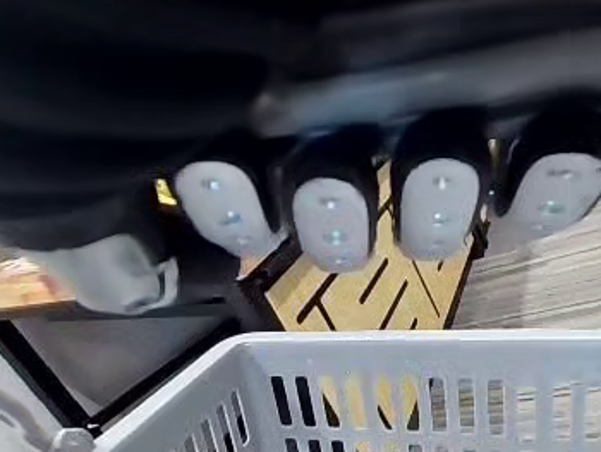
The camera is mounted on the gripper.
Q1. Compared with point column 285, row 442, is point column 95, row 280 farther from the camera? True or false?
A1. False

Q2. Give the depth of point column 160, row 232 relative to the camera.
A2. 8.6 cm

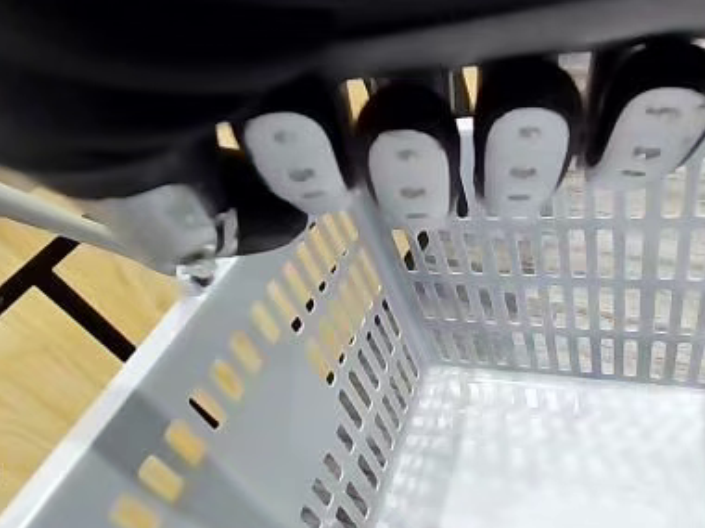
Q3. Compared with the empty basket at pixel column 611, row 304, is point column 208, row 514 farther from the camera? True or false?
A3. False

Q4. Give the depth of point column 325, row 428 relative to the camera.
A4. 30.9 cm

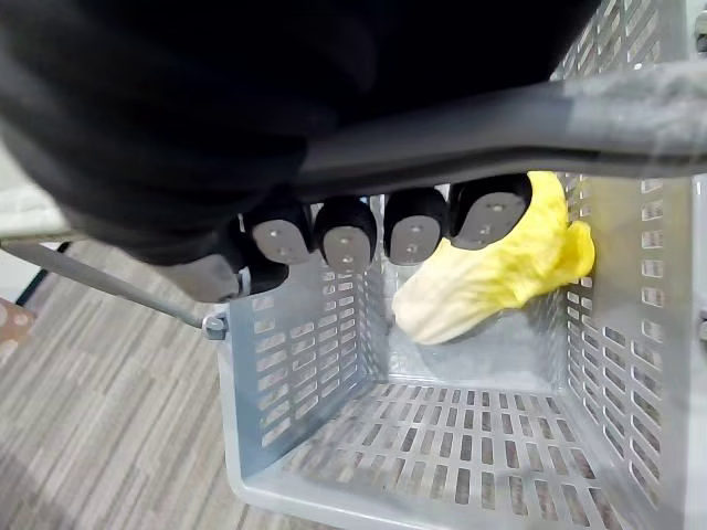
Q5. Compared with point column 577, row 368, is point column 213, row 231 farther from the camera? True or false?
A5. False

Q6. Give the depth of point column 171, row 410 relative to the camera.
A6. 80.3 cm

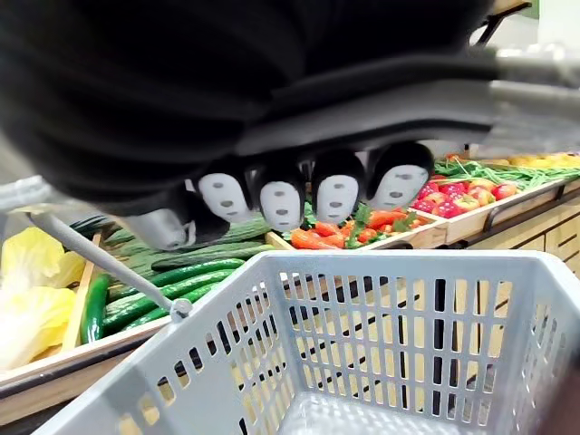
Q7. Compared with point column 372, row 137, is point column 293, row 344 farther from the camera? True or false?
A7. True

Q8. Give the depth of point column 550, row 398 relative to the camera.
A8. 16.6 cm

